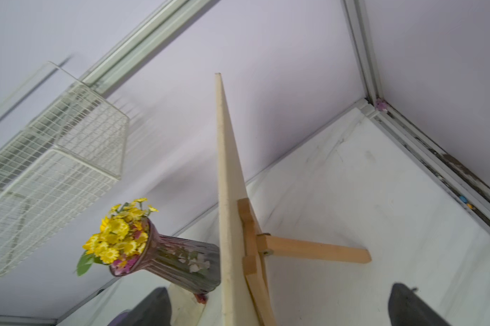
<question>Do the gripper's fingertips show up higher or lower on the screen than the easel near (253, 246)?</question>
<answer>lower</answer>
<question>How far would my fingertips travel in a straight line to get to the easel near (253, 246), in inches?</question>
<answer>7.3 inches</answer>
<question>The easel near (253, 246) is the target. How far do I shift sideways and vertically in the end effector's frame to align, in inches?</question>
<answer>left by 1.1 inches; down by 4.6 inches</answer>
